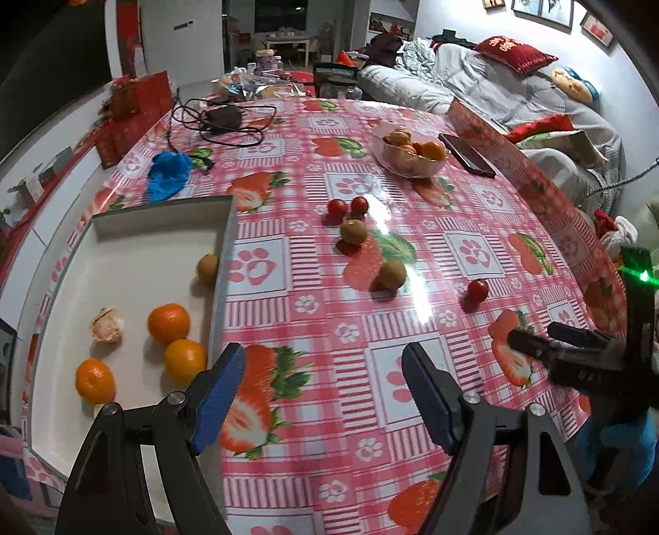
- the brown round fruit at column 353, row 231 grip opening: 2.6 cm
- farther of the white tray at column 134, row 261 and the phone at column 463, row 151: The phone
